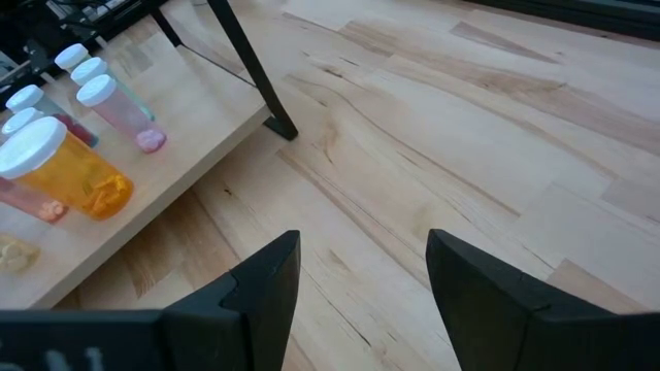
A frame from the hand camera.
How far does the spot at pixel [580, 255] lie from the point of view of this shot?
Roughly 179 millimetres from the viewpoint.

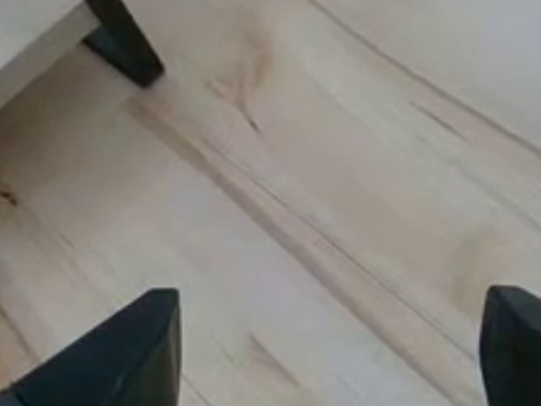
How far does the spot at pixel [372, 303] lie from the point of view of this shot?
Roughly 222 millimetres from the viewpoint.

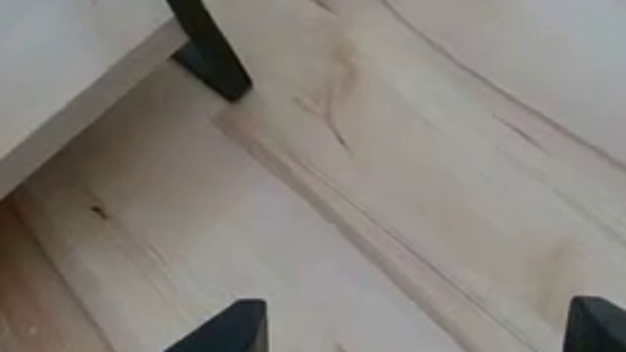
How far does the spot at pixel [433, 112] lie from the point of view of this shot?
Roughly 264 millimetres from the viewpoint.

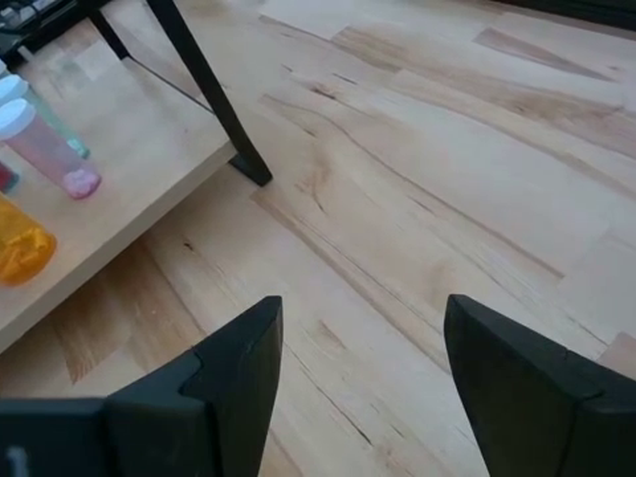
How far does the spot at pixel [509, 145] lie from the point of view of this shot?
Roughly 252 millimetres from the viewpoint.

